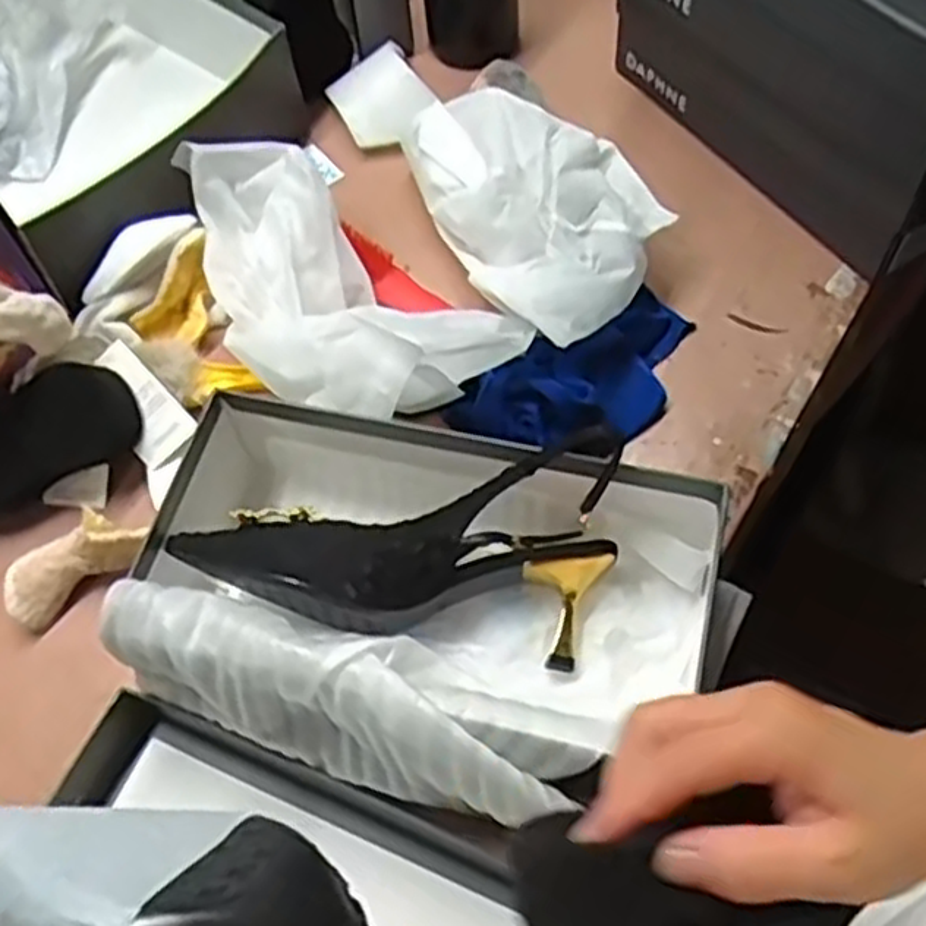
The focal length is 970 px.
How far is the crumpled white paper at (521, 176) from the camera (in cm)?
70.4
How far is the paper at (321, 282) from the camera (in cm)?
61.7
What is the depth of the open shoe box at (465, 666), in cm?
52.4
